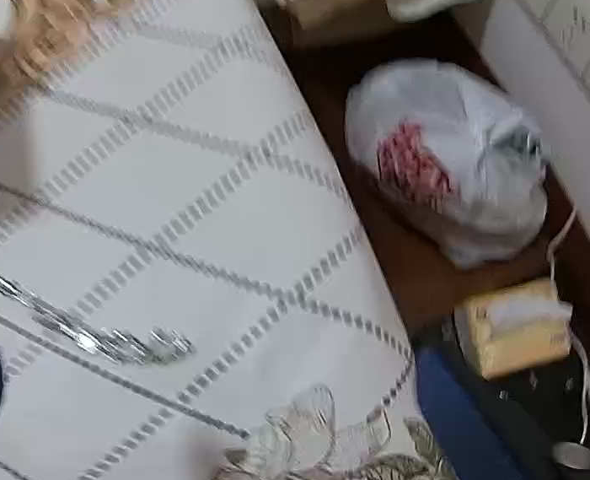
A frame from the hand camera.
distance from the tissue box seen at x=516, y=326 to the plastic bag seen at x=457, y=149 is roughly 216 mm
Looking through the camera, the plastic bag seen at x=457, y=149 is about 558 mm away.
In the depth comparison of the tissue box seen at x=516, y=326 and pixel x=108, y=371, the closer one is pixel x=108, y=371.
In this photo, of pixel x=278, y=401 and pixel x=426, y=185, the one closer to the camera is pixel x=278, y=401.
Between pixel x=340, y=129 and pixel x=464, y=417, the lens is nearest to pixel x=464, y=417.
